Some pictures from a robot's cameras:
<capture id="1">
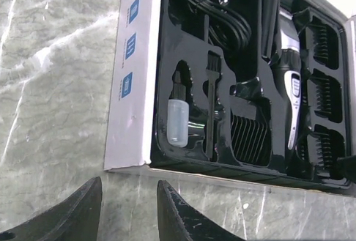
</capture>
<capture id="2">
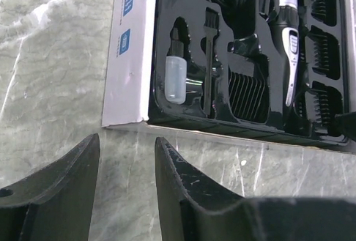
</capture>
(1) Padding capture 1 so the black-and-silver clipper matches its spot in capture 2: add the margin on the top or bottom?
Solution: Bottom
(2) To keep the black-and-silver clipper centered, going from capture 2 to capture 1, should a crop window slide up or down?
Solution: Down
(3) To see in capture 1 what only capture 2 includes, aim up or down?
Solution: Down
